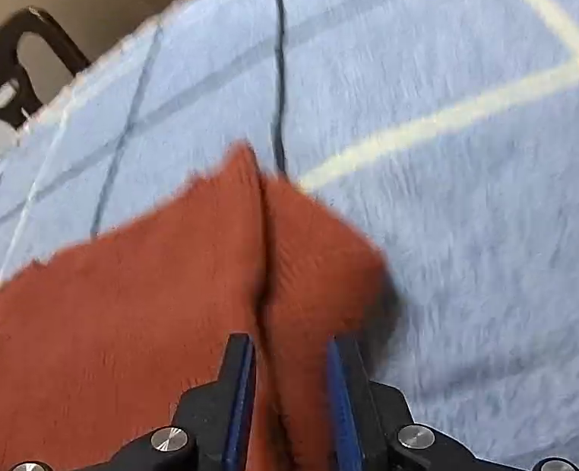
depth from camera for the spot at pixel (438, 22)
In cm, please.
23.7 centimeters.

Please report the distance between the lens and the spot at pixel (4, 4). In cm, please.
100.7 centimeters.

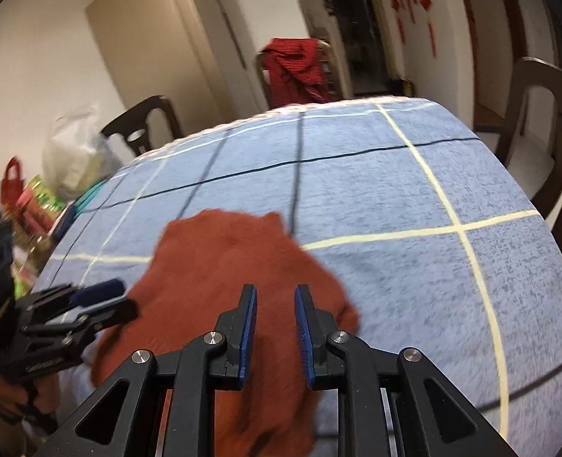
depth from camera for the spot at pixel (196, 294)
In cm, please.
16.7 centimeters.

Please report the distance between the lens and the spot at pixel (149, 239). In cm, please.
29.8 centimeters.

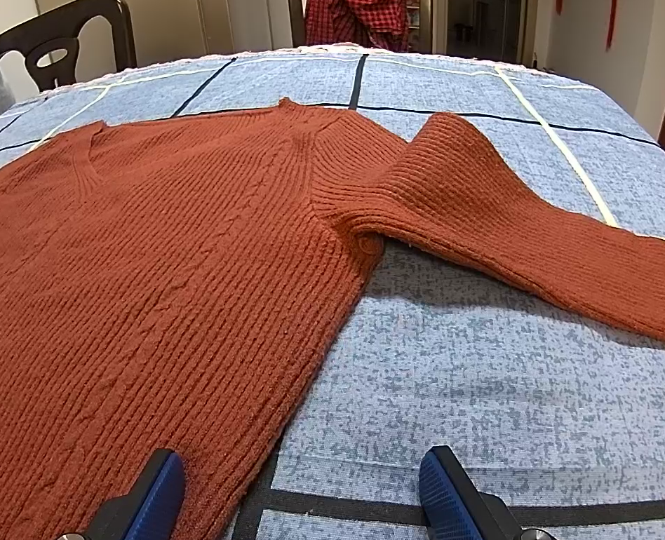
depth from camera for the spot at pixel (316, 130)
In cm, please.
28.2 centimeters.

Please report the distance between the lens and the spot at pixel (498, 307). In cm, please.
16.3 centimeters.

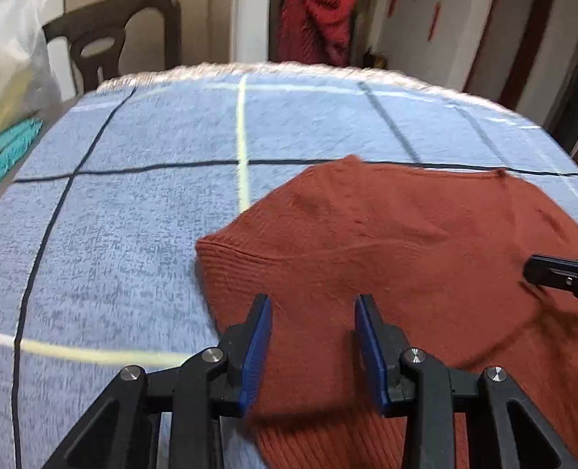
depth from camera for the spot at pixel (316, 432)
In cm, please.
10.0 centimeters.

Please report the distance between the lens and the spot at pixel (499, 379). In cm, please.
5.7 centimeters.

